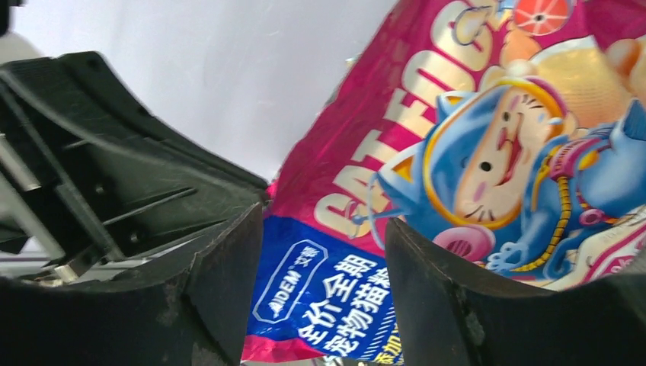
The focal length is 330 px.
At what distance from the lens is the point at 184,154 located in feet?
0.533

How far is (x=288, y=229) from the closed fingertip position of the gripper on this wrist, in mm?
37

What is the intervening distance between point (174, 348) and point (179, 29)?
480 mm

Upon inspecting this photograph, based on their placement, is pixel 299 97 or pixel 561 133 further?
pixel 299 97

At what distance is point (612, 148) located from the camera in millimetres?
168

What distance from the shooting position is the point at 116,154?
156 mm

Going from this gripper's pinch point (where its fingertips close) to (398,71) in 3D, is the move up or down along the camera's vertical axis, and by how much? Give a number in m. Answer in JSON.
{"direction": "up", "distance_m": 0.067}

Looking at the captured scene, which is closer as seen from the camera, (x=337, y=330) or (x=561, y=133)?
(x=561, y=133)

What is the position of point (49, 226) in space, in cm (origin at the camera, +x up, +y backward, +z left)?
(-2.0, -15.1, 12.8)

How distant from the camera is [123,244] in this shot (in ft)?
0.543

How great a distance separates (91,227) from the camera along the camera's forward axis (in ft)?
0.522

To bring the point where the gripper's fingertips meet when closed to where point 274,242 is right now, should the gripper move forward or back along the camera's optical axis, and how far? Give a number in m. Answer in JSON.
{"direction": "forward", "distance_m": 0.037}

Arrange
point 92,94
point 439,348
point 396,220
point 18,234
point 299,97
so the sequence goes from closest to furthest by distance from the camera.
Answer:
point 439,348, point 396,220, point 92,94, point 18,234, point 299,97

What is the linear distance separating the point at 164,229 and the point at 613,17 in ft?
0.748

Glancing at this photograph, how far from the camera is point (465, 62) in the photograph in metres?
0.145

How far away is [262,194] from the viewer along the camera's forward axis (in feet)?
0.535

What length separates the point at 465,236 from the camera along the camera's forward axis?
187mm

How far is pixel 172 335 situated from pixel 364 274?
0.496 feet

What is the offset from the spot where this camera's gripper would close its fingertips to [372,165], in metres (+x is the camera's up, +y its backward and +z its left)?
(0.026, -0.019, -0.027)

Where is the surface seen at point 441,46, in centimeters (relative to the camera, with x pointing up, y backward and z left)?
(5.9, -14.1, -5.0)

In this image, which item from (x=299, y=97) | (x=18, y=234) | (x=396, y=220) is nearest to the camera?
(x=396, y=220)

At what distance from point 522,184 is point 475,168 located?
0.114 feet

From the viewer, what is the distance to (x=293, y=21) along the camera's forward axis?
19.86 inches

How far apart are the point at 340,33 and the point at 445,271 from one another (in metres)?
0.543

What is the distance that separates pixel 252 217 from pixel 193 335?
0.070m

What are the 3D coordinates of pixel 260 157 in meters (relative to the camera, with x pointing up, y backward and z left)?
(0.053, -0.659, 0.129)

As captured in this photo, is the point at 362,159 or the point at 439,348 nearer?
the point at 439,348
